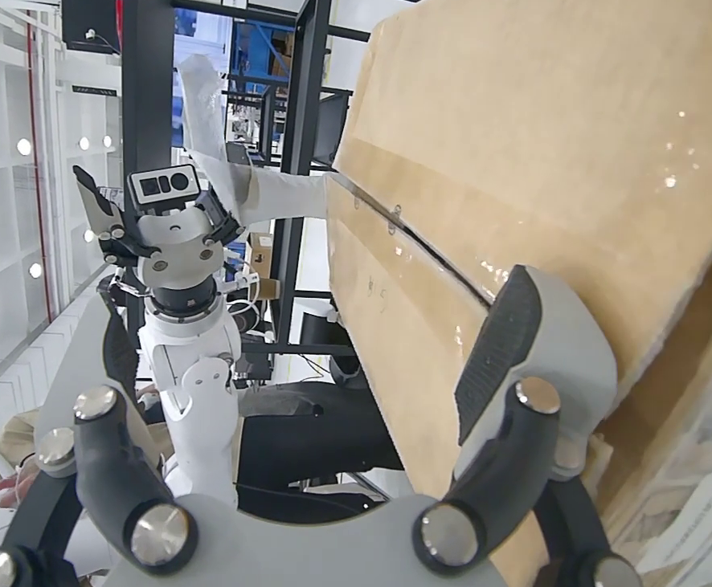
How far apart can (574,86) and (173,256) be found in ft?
0.942

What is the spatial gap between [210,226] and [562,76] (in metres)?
0.270

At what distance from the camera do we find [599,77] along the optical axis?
3.78 inches

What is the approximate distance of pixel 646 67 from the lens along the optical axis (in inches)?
3.34

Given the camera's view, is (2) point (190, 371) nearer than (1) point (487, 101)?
No

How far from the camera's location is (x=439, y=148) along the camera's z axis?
166mm

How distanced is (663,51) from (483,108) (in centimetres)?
6.3

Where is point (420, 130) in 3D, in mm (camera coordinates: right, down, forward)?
(31, -76, 181)

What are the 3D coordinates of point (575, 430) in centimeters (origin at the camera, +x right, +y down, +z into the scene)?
(4.1, 2.6, 7.8)

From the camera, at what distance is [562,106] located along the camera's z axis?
10.7 centimetres

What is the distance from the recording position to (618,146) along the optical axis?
0.304ft

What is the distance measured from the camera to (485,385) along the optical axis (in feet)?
0.270

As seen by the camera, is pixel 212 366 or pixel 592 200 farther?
pixel 212 366

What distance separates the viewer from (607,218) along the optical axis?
96 mm

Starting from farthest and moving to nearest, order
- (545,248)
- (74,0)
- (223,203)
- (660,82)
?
1. (74,0)
2. (223,203)
3. (545,248)
4. (660,82)

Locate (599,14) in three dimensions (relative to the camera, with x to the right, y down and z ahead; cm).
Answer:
(6.4, -7.2, 9.4)

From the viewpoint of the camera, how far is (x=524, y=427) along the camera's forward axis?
2.75 inches

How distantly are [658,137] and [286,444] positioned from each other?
944mm

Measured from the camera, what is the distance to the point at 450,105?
159 millimetres

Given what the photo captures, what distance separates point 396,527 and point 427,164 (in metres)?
0.147

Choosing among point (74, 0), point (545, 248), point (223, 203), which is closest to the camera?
point (545, 248)

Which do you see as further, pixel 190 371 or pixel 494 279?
pixel 190 371
